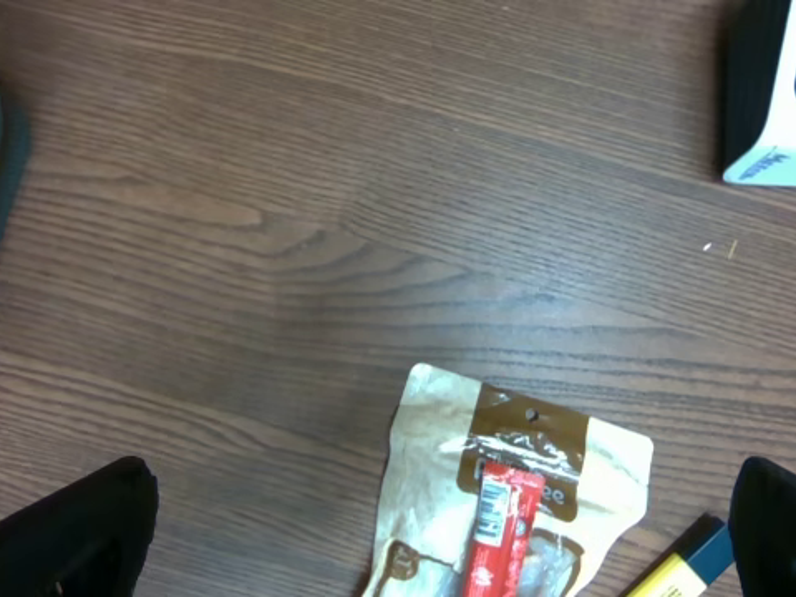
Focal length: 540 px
From the wrist camera's point of view, how high or low is the highlighter relative to the gripper's aim, in mm? Digits only. Count up as positive. Answer: -206
Where is the highlighter left-right relative to the gripper fingers, and how far, in mm? Digits only. Count left as positive. Answer: -151
Are the gripper fingertips closer than 100 mm to the snack bag at (468, 423)? Write 1 for yes and 0 for no. Answer: 0
